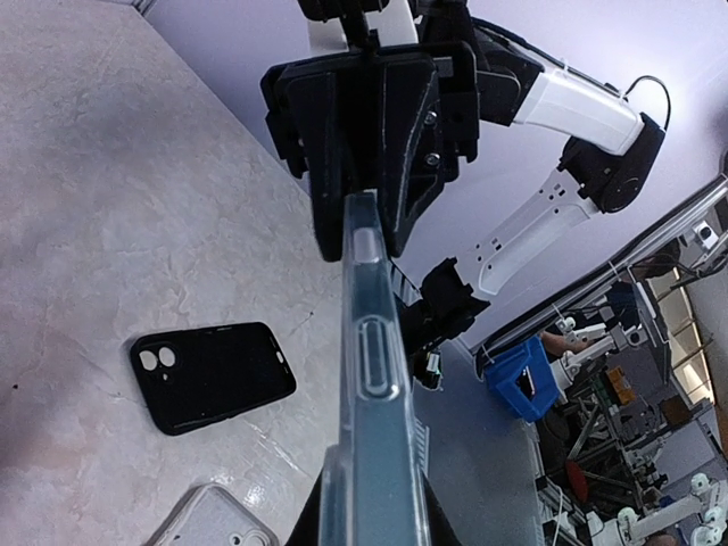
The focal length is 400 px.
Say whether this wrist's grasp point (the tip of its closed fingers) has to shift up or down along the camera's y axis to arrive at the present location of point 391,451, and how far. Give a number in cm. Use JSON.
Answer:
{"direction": "up", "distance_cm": 2.8}

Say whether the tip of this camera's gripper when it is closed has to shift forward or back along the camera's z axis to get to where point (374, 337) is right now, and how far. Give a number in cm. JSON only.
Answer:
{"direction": "back", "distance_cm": 2.7}

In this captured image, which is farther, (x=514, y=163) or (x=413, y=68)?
(x=514, y=163)

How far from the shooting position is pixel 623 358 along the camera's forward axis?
11.391 feet

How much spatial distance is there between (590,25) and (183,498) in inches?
32.71

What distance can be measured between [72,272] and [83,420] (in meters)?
0.113

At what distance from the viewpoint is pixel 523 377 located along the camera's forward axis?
829 millimetres

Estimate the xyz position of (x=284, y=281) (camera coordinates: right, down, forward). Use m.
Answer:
(-0.094, 0.009, 0.466)

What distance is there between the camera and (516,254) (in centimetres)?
49.6

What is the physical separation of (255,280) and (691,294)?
223.65 inches

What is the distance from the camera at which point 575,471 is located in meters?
2.504

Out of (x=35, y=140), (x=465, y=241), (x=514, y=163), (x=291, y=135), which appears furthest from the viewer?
(x=465, y=241)

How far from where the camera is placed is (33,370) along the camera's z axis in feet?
0.601

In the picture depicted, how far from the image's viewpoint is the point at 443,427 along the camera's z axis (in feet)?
1.801

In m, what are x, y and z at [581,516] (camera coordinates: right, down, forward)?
(0.523, 0.587, 0.750)

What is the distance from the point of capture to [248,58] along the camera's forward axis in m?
0.640

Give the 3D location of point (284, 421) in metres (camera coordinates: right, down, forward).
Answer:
(-0.071, 0.131, 0.337)

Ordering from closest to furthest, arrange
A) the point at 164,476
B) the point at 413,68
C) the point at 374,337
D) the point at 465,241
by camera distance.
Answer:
1. the point at 374,337
2. the point at 413,68
3. the point at 164,476
4. the point at 465,241

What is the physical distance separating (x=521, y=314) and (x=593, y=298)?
0.158m

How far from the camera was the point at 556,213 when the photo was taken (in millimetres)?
456

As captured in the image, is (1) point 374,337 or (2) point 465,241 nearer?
(1) point 374,337

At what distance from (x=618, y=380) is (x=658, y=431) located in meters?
0.719

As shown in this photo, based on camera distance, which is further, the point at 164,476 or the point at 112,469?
the point at 164,476

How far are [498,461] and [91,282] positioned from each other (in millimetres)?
664

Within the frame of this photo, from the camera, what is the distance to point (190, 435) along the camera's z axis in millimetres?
255

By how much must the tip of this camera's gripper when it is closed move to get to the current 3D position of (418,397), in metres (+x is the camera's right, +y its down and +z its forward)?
(0.073, 0.123, 0.450)

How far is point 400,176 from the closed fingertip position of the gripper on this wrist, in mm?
92
